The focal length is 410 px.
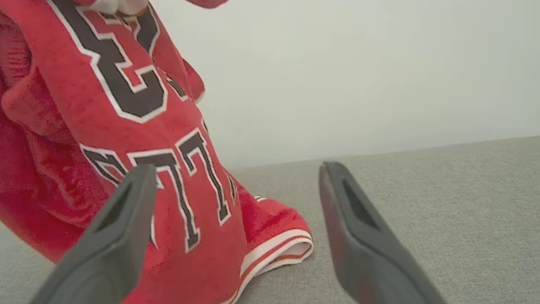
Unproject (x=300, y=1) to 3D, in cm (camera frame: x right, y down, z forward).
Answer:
(4.4, -21.9, 60.2)

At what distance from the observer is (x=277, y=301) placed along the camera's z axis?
12.10 inches

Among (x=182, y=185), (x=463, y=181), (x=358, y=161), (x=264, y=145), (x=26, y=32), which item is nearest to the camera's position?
(x=26, y=32)

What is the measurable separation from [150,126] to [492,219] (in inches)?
11.97

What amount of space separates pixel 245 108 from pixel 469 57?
345 millimetres

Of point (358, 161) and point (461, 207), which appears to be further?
point (358, 161)

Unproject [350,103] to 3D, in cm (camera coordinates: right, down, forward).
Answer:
(12.7, -7.7, 65.7)

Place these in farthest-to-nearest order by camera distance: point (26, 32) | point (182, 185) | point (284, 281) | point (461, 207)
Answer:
1. point (461, 207)
2. point (284, 281)
3. point (182, 185)
4. point (26, 32)

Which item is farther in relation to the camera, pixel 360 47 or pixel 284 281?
pixel 360 47

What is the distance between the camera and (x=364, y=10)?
60.0 centimetres

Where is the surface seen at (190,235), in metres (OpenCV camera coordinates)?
(-0.046, 0.047, 0.231)

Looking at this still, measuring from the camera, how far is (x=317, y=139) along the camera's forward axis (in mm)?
687

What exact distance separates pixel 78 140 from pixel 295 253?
19.9cm

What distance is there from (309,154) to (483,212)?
13.89 inches

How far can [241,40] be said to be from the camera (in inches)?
24.88

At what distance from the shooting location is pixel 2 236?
1.501 feet

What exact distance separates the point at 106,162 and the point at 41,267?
25.2 centimetres

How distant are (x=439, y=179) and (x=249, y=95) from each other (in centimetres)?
33.7

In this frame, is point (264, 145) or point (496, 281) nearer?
point (496, 281)

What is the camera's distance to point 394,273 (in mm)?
76

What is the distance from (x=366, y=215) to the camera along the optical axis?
0.299ft

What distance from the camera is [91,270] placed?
0.074 meters

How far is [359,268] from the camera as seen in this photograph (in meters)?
0.082
